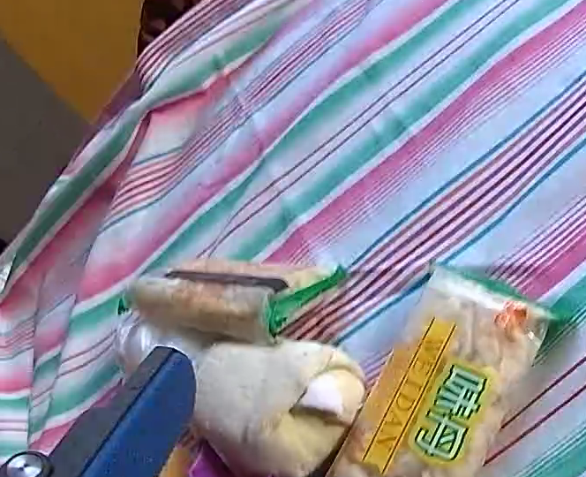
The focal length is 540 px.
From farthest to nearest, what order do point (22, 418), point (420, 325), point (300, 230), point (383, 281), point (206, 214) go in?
point (22, 418)
point (206, 214)
point (300, 230)
point (383, 281)
point (420, 325)

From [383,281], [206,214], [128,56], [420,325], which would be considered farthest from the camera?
[128,56]

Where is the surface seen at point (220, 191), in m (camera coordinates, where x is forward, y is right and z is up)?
(0.338, -0.046, 0.029)

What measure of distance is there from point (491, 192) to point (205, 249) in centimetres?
17.2

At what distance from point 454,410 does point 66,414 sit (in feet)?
0.897

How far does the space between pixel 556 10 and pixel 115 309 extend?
0.327 meters

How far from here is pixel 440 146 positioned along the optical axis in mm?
245

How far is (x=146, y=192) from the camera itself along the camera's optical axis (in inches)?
14.97

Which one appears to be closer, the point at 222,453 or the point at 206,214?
the point at 222,453

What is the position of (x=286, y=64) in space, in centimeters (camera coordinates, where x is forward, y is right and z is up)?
(35.7, -0.7, 11.7)

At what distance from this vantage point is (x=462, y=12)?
279mm

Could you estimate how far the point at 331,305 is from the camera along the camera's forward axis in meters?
0.248

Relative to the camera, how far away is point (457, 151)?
0.237 meters

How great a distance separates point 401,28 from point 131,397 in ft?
0.893

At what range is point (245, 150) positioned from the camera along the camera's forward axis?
13.41 inches

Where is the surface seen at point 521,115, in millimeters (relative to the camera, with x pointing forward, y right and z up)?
(225, 102, 56)

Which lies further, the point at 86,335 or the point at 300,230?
the point at 86,335

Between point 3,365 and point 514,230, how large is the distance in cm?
43.3

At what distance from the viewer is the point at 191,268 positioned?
267 mm

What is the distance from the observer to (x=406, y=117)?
27.0cm

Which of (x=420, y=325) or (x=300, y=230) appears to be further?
(x=300, y=230)

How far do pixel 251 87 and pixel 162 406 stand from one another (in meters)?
0.299

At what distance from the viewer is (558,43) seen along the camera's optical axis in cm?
22.9
